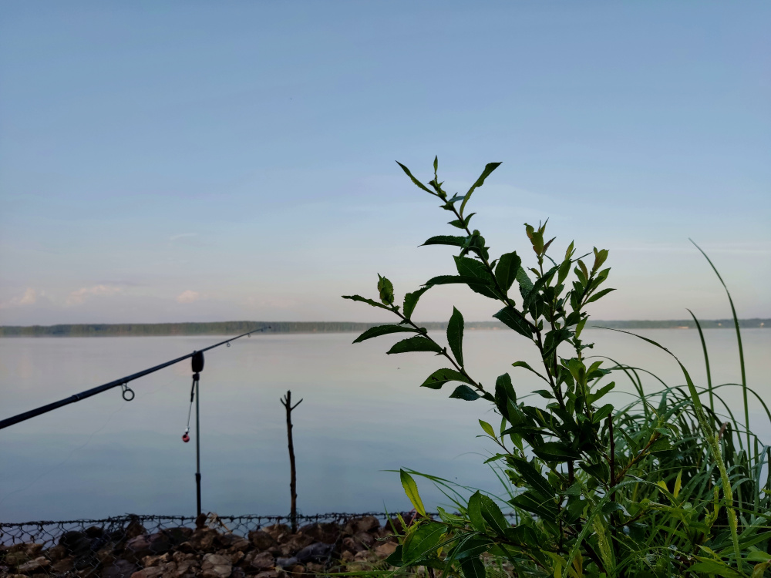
Please, the length of the wooden stake in water?
approx. 0.63 m

